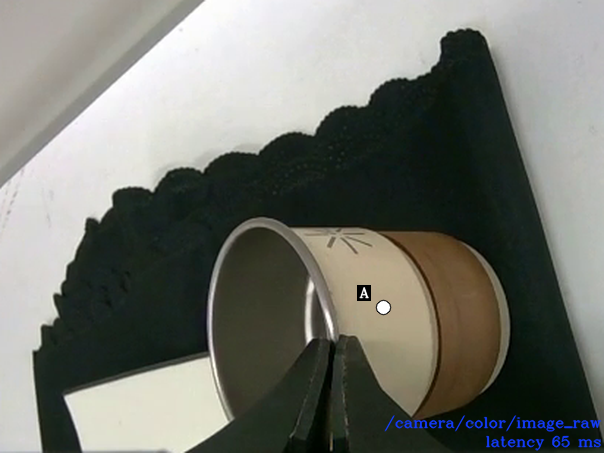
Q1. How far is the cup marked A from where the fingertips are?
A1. About 20 mm

